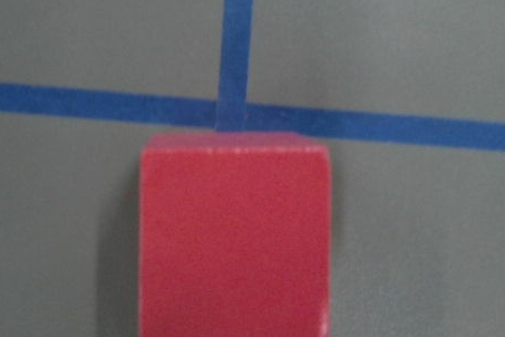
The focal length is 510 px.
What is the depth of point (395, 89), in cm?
18.7
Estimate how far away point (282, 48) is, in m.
0.186
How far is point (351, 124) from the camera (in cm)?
18.7
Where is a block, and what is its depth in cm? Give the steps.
Position in the image: (234, 225)
Endpoints: (141, 241), (329, 241)
Size in pixels = 329 − 141 = 188 px
Real size ≈ 5.1 cm
Distance = focal length × real size ÷ size in pixels = 510 × 5.1 ÷ 188 = 13.8 cm
